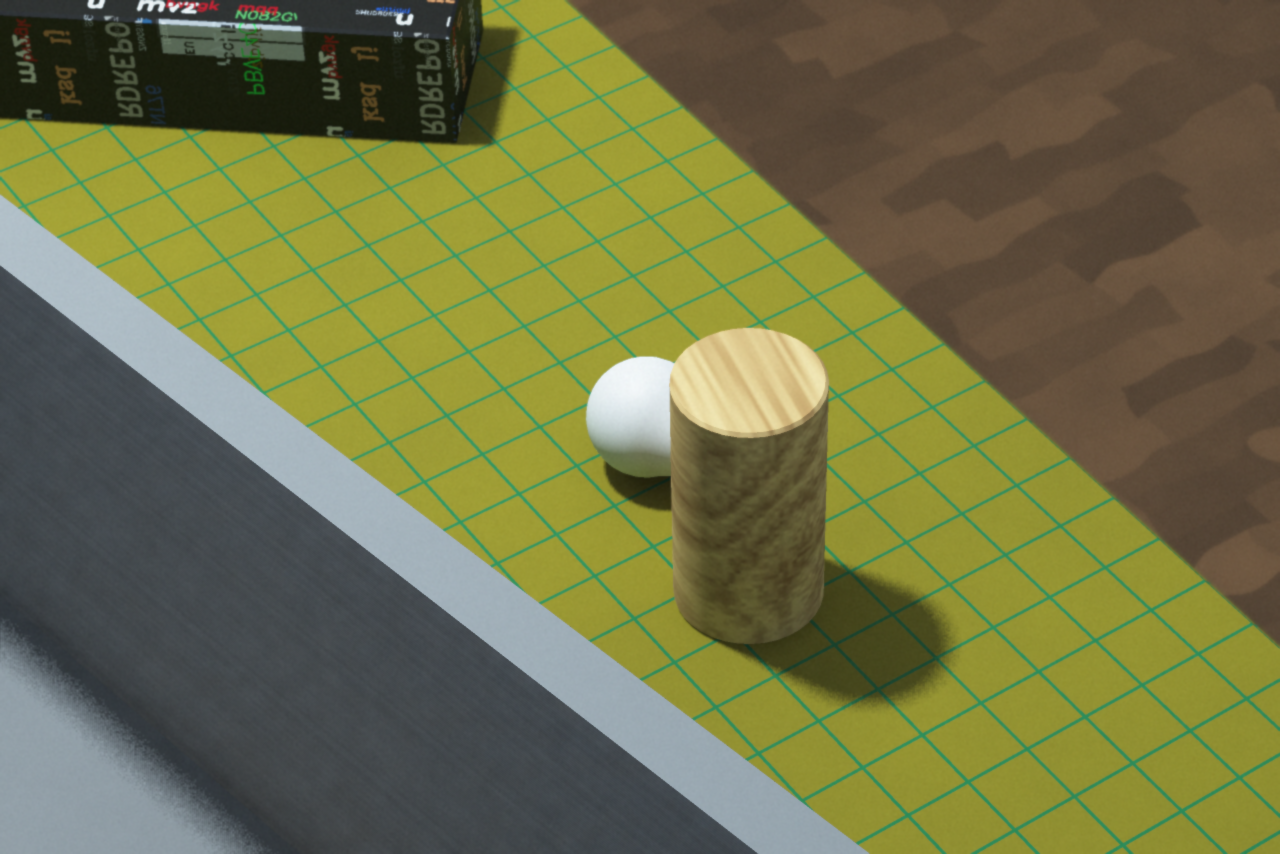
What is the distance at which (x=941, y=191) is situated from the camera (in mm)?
2145

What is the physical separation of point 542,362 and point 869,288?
0.084m

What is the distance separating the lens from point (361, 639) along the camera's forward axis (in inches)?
24.73

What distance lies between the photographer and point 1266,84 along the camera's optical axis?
87.23 inches

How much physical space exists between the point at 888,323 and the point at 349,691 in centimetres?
22.7

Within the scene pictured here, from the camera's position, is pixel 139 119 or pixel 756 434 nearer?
pixel 756 434

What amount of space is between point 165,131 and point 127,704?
0.201 metres

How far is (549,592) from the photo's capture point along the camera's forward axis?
2.501 ft

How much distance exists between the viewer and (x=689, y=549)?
73.7 cm

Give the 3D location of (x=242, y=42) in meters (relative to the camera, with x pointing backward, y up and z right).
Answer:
(-0.861, 0.098, -0.101)

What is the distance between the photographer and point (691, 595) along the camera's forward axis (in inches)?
29.39

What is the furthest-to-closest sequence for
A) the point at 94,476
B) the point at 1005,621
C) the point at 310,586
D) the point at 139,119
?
the point at 139,119 → the point at 1005,621 → the point at 94,476 → the point at 310,586

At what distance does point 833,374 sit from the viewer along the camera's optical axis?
31.96 inches

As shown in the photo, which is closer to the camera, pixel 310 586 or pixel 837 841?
pixel 837 841

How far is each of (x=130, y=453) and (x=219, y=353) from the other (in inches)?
6.27

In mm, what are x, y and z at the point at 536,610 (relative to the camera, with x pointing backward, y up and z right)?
(-595, -32, -18)

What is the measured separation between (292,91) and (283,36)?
18mm

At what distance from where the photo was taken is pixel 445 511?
0.781 m

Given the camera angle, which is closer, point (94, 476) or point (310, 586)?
point (310, 586)

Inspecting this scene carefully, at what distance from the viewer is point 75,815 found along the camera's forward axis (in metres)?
0.715

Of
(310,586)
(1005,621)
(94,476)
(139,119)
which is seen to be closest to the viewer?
(310,586)

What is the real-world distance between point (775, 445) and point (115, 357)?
0.143m

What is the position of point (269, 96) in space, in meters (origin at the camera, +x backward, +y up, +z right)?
(-0.873, 0.085, -0.095)
